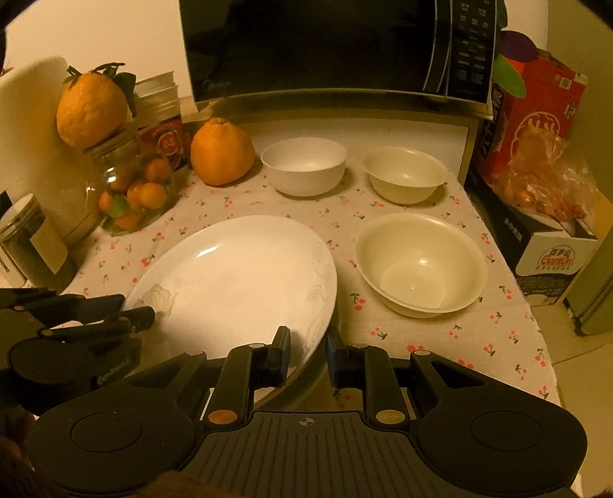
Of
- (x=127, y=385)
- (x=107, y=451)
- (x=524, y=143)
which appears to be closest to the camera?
(x=107, y=451)

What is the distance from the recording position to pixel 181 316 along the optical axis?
19.7 centimetres

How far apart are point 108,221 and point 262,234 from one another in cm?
28.6

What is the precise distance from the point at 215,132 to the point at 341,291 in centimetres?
26.7

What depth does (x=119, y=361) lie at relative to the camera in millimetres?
120

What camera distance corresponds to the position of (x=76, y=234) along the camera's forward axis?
1.030 ft

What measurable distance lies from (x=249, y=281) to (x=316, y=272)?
0.053 m

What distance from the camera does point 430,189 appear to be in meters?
0.307

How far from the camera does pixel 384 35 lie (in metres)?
0.269

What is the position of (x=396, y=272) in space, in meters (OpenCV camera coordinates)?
(0.085, 0.007, 0.262)

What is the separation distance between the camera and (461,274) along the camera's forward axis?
22.8 centimetres

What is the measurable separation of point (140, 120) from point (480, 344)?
48.5 centimetres

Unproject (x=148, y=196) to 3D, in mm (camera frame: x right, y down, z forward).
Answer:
(-206, -89, 325)

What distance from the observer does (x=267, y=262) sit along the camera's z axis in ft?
0.655

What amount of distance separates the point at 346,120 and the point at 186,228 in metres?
0.292

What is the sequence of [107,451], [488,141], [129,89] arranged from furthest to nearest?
1. [488,141]
2. [129,89]
3. [107,451]

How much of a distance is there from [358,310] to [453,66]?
0.357 m

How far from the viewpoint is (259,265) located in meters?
0.200

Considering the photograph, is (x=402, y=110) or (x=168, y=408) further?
(x=402, y=110)

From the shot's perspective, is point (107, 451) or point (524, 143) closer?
point (107, 451)

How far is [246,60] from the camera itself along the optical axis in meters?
0.305

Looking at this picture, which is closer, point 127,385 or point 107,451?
point 107,451

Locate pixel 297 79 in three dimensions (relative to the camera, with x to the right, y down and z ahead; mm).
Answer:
(-12, -249, 326)
